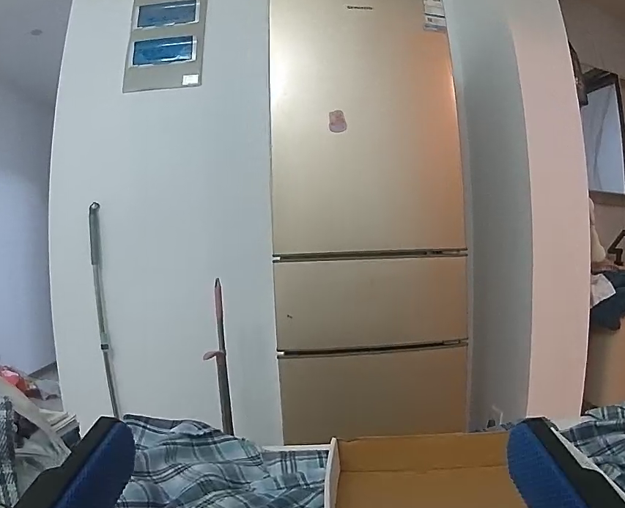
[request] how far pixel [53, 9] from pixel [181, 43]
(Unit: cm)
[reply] 116
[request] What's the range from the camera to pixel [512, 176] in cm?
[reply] 138
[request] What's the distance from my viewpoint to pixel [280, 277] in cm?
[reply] 114
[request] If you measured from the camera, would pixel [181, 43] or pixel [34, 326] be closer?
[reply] pixel [181, 43]
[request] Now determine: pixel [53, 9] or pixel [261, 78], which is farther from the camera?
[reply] pixel [53, 9]
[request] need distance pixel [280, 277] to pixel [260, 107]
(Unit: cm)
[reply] 81
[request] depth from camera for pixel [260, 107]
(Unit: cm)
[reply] 165
